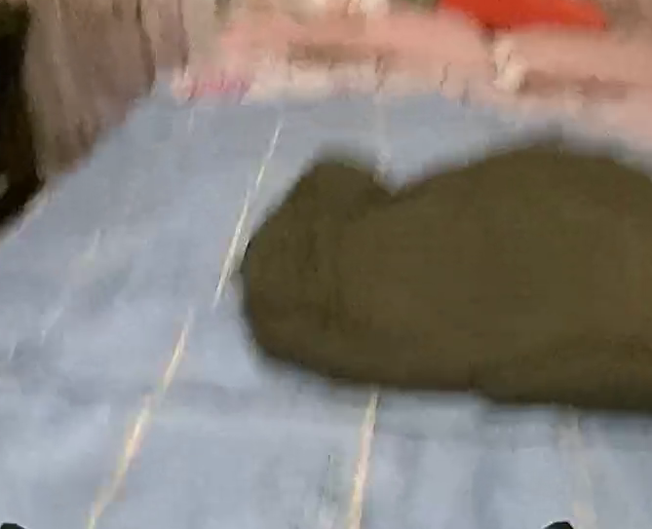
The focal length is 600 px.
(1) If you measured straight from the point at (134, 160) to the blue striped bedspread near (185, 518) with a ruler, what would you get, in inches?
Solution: ~24.7 in
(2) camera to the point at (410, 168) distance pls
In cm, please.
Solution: ~80.8 cm
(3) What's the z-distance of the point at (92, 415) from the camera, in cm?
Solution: ~40.1 cm
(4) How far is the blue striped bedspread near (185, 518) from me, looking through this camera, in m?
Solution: ~0.330 m
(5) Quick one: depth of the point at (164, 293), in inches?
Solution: ~21.3 in
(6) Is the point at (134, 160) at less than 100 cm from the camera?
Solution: Yes
